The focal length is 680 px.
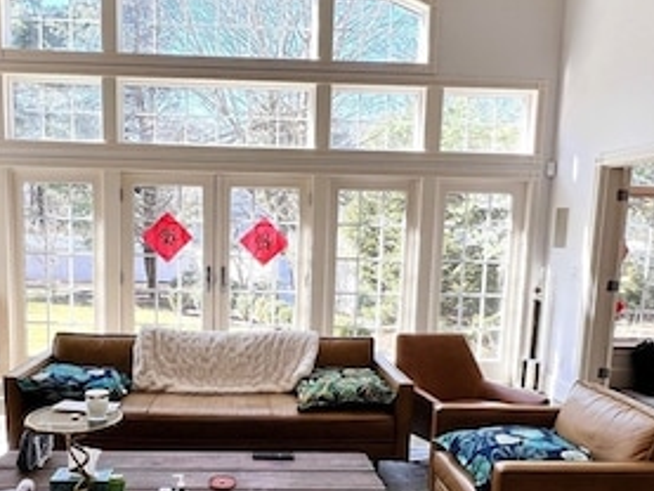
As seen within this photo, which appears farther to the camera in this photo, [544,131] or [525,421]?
[544,131]

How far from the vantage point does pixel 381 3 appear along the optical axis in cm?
623

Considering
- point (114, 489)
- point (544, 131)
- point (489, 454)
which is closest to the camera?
point (114, 489)

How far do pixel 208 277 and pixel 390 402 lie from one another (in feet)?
8.84

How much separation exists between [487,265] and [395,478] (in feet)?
9.86

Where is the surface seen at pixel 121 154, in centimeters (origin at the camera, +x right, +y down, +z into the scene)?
(-178, -76, 580)

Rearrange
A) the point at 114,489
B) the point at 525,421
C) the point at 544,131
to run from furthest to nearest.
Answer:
the point at 544,131 → the point at 525,421 → the point at 114,489

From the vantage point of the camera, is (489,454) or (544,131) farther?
(544,131)

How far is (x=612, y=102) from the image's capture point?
219 inches

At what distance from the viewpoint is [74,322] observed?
19.5ft

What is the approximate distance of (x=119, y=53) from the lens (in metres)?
5.79

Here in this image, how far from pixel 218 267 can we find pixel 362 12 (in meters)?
2.51

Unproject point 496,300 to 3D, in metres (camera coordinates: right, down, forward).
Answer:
(1.53, 0.55, 6.52)

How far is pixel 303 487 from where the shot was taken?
2680 millimetres

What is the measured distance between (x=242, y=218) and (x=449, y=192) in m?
1.88

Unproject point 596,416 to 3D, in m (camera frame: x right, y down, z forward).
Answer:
(1.14, 0.75, 3.02)

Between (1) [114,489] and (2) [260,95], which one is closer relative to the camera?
(1) [114,489]

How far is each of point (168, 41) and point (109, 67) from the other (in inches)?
21.6

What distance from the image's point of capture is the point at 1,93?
5677mm

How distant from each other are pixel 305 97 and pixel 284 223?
1.09 meters

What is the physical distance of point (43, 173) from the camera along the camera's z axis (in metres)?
5.80

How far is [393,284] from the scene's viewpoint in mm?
6360

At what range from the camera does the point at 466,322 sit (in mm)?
6466
